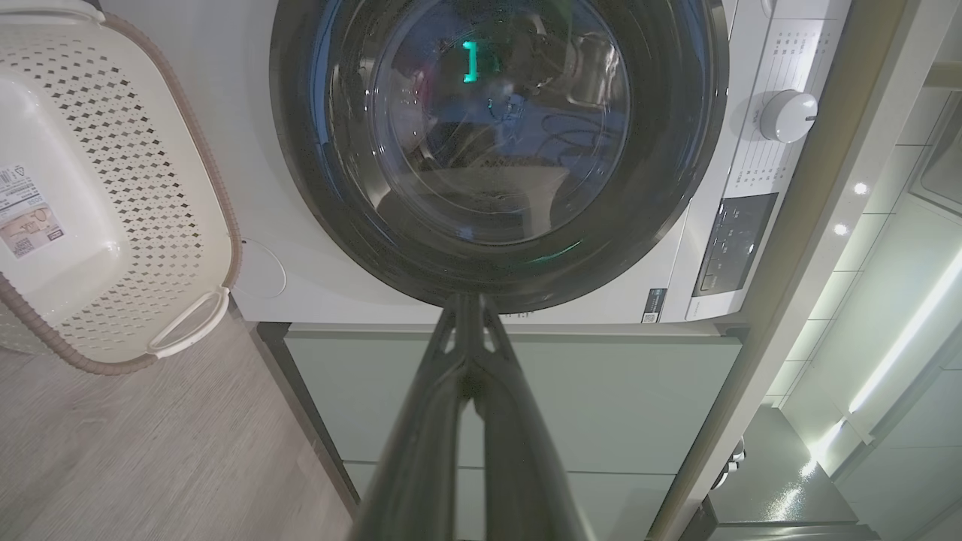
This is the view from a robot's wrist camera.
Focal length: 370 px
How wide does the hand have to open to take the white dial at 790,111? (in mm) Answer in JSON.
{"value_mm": 56}
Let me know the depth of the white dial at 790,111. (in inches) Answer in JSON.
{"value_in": 15.5}
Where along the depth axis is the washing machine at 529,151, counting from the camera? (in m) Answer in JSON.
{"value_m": 0.453}
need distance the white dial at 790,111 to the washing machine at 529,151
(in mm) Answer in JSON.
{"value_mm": 290}
